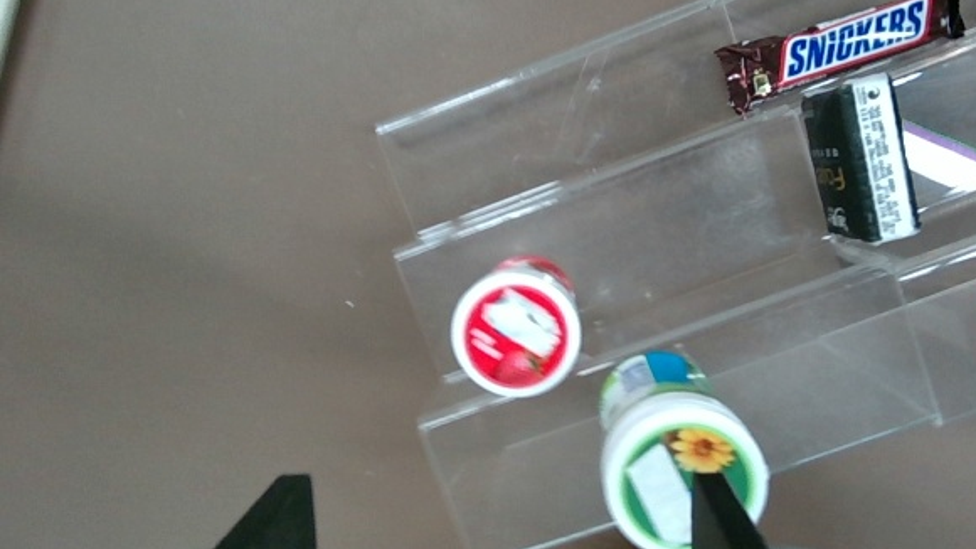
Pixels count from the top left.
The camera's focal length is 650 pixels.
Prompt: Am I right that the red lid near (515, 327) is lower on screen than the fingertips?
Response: no

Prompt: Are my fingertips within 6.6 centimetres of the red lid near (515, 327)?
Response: no

